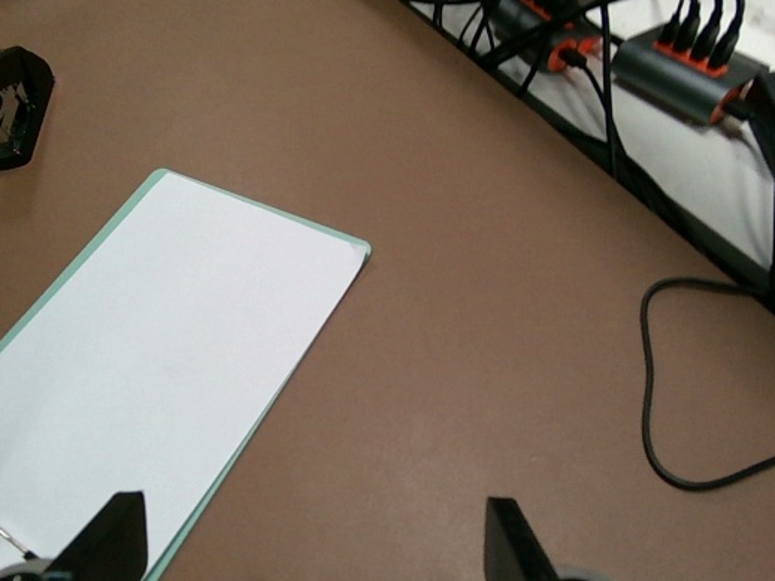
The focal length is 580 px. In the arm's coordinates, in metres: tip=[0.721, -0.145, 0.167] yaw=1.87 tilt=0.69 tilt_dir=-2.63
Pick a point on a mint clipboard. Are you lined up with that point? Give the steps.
Mint clipboard: at (144, 368)
Going straight down, the gripper lands at: (393, 578)
Offset right in the picture: about -0.167 m
Offset up in the picture: about 0.138 m
Picture right, in the arm's axes = (cos(yaw), sin(yaw)) = (cos(1.87), sin(1.87)) = (-0.295, 0.956)
Picture up, in the arm's axes = (-sin(yaw), cos(yaw)) = (-0.956, -0.295)
Move = offset right * picture right + offset up * picture up = -0.167 * (-0.295, 0.956) + 0.138 * (-0.956, -0.295) = (-0.083, -0.200) m
New position = tip + move = (0.721, -0.145) + (-0.083, -0.200) = (0.638, -0.345) m
Distance to move = sqrt((-0.083)^2 + (-0.200)^2) = 0.217 m
Lined up (within 0.02 m)? 0.217 >= 0.02, so no
